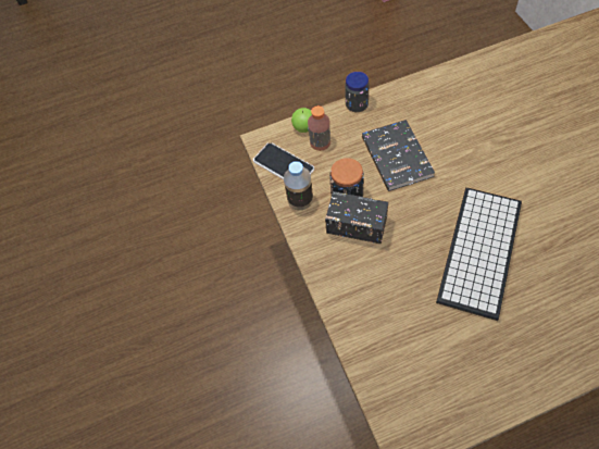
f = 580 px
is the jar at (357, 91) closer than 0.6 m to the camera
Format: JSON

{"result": false}

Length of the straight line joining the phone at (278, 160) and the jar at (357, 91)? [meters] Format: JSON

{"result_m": 0.26}

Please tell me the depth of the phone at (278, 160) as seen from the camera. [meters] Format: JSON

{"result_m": 1.44}

